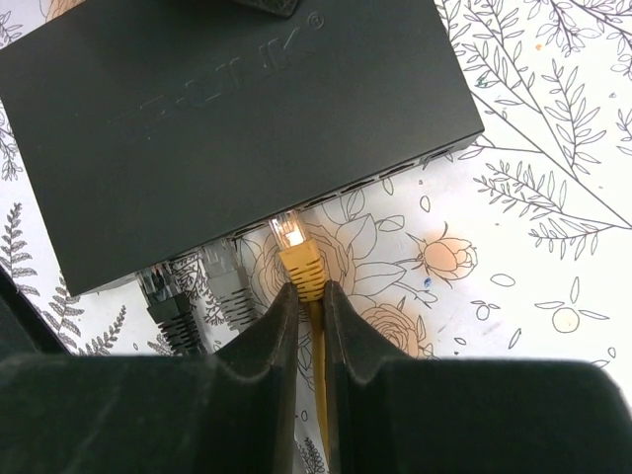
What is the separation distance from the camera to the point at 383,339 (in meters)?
0.09

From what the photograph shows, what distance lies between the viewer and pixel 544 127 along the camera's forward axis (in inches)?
5.37

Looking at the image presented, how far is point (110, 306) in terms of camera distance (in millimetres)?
172

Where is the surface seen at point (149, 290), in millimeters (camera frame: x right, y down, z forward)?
(-67, 20, 155)

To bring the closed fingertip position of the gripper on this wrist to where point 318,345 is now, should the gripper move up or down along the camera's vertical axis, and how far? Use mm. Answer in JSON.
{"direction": "down", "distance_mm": 21}

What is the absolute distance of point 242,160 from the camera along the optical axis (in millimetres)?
131

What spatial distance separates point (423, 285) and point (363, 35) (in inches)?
3.52

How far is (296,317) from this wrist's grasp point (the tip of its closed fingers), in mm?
45

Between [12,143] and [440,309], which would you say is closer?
[440,309]

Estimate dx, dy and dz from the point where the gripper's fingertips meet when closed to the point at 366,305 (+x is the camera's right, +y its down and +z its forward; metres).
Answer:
(0.021, 0.006, 0.001)

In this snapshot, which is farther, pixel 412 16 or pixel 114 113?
pixel 114 113

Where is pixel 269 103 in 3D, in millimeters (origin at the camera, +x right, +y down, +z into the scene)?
(-16, -46, 129)

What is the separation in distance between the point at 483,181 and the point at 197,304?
0.12 meters

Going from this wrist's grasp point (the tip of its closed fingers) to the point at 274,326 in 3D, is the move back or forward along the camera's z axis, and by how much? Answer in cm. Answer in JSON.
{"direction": "back", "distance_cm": 5.2}

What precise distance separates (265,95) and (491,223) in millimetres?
92

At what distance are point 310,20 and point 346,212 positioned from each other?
0.07m

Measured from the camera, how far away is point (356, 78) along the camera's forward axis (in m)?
0.12

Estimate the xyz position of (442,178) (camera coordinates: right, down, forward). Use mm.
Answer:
(47, -23, 144)

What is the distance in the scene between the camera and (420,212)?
5.73 inches

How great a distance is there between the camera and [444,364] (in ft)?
0.11

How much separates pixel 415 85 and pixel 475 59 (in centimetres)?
3.8

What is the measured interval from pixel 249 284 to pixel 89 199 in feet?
0.22

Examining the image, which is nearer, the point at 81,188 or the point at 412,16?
the point at 412,16

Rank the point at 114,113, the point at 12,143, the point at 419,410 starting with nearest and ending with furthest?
the point at 419,410 < the point at 114,113 < the point at 12,143

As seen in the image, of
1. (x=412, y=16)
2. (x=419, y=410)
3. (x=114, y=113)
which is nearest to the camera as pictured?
(x=419, y=410)

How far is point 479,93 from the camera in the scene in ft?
0.46

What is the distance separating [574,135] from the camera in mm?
135
